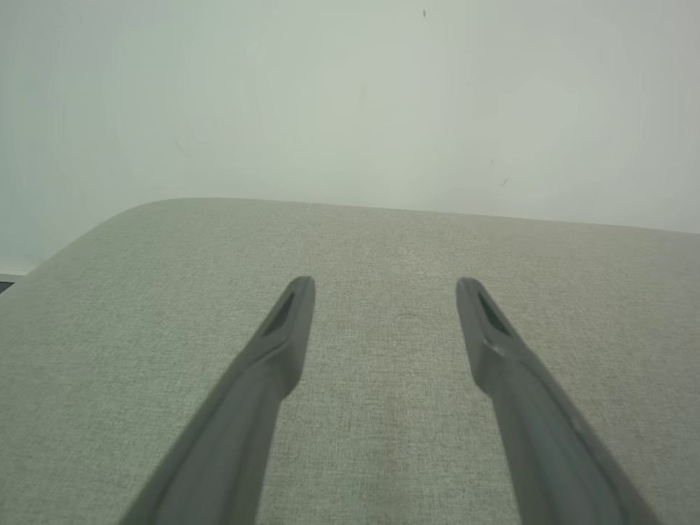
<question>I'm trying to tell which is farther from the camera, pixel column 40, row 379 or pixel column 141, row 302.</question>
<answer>Pixel column 141, row 302</answer>
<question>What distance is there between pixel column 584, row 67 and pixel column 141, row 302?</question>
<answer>0.690 m</answer>
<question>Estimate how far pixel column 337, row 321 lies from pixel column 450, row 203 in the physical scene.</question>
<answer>0.471 m</answer>
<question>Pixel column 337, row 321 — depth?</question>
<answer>0.264 m</answer>
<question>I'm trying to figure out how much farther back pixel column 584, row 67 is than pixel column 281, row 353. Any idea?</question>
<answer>0.457 m</answer>
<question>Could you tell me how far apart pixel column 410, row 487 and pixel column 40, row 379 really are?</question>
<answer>0.240 m</answer>
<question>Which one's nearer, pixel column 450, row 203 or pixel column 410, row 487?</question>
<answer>Pixel column 410, row 487</answer>
